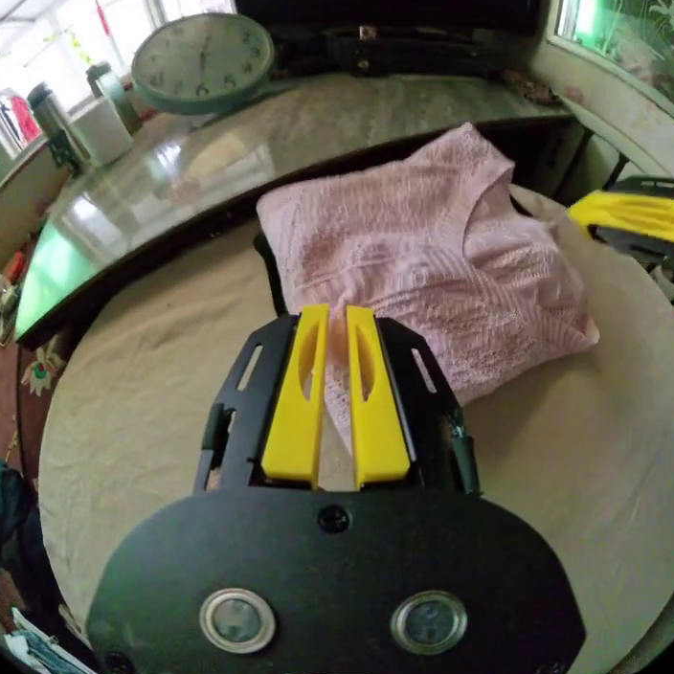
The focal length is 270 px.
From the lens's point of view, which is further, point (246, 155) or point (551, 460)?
point (246, 155)

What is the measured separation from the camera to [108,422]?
0.266 m

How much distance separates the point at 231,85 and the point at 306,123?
24.7cm

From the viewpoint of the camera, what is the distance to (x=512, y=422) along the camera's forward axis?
251mm

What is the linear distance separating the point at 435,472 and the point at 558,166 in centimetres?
95.6

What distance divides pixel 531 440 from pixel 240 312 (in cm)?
36.9

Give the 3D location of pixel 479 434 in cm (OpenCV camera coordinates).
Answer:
(14.6, 10.4, 24.9)

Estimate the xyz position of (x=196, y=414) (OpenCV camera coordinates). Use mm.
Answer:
(-155, 88, 272)

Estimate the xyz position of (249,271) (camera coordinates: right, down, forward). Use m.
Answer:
(-0.115, -0.084, 0.335)

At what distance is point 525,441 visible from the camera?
9.50 inches

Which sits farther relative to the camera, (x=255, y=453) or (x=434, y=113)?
(x=434, y=113)

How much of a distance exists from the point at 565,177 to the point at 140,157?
1.150 m

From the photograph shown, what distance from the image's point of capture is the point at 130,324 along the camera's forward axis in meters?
0.316

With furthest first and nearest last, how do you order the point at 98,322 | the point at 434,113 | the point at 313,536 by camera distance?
the point at 434,113 > the point at 98,322 > the point at 313,536

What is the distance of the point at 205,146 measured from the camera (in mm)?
395

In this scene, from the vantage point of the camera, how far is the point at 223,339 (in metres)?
0.302

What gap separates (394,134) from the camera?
1.193 feet

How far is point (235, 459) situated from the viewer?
6.6cm

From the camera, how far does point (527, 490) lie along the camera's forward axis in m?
0.221

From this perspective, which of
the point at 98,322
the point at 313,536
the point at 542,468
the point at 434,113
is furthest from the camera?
the point at 434,113

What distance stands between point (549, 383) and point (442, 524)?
31.4cm

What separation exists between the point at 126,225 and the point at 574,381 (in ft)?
2.241

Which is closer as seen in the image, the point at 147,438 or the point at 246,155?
the point at 147,438
